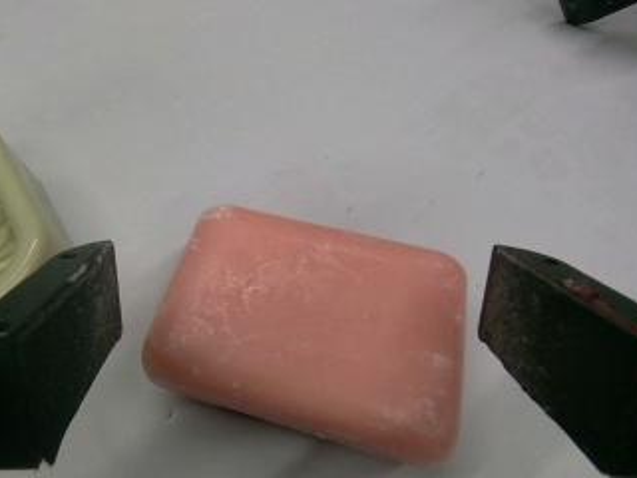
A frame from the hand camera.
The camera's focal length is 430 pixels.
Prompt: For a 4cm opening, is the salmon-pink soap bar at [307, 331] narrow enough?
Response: No.

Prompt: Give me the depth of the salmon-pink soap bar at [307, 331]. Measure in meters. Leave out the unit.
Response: 0.105

